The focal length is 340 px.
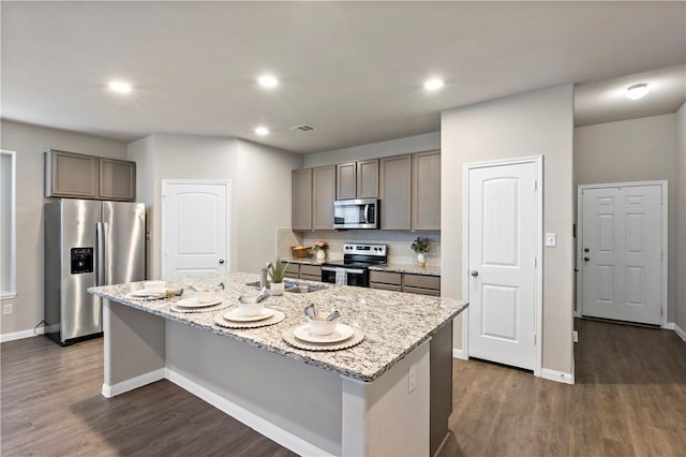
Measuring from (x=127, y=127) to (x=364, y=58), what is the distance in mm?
3246

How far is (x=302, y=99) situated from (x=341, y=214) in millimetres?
1999

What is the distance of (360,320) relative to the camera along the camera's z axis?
1771 mm

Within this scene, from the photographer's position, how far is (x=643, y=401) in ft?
8.39

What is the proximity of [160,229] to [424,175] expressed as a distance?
11.5 feet

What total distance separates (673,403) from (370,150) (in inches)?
164

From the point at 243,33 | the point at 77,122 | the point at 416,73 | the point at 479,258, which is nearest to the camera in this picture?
the point at 243,33

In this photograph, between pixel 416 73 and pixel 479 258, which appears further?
pixel 479 258

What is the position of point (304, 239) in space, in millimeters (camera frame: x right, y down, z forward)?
(-658, 195, 5809)

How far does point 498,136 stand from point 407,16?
5.66 feet

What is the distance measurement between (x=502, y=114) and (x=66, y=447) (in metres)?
4.17

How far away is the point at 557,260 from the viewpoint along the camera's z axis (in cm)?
294

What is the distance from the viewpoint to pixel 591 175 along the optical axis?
4.82m

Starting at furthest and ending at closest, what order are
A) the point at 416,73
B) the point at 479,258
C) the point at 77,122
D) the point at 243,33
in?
the point at 77,122 → the point at 479,258 → the point at 416,73 → the point at 243,33

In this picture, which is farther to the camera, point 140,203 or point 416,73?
point 140,203

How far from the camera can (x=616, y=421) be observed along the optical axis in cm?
230

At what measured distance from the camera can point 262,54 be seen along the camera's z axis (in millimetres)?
2383

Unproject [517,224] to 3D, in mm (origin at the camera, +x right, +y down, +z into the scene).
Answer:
(1629, -35, 3143)

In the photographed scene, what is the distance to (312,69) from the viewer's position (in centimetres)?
263

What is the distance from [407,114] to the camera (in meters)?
3.70

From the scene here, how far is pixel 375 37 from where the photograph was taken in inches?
85.4

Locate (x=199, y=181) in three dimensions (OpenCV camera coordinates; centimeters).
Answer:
(-192, -63, 452)

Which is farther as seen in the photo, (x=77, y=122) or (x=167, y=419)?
(x=77, y=122)
